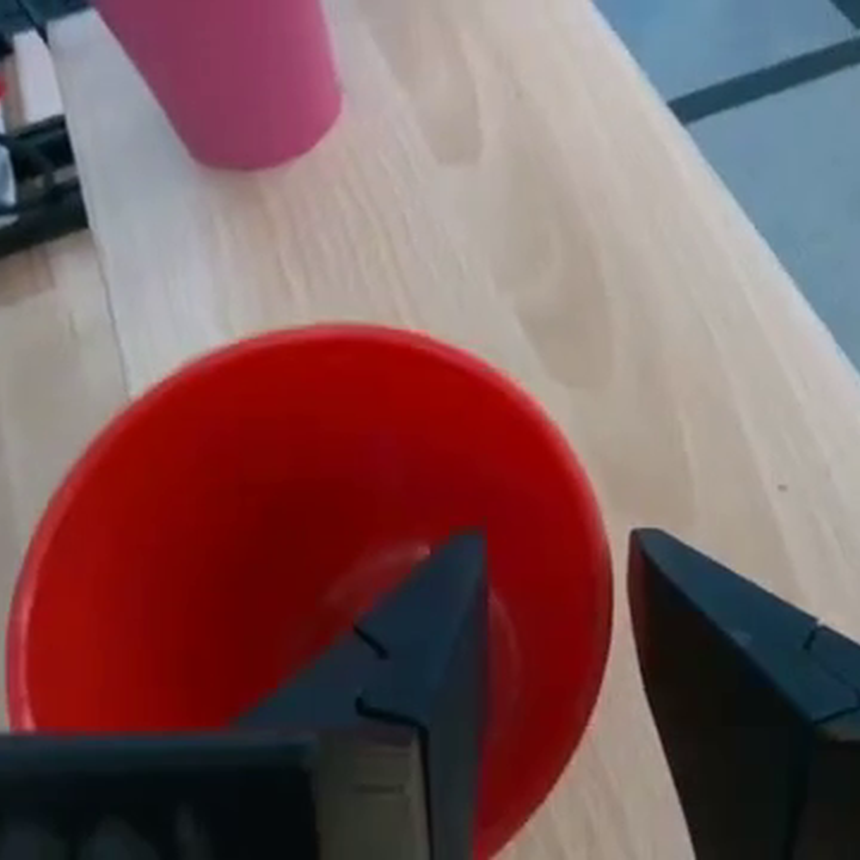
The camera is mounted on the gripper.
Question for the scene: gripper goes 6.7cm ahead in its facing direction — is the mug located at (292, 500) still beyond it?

no

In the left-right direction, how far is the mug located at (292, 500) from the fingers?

left 5.1cm

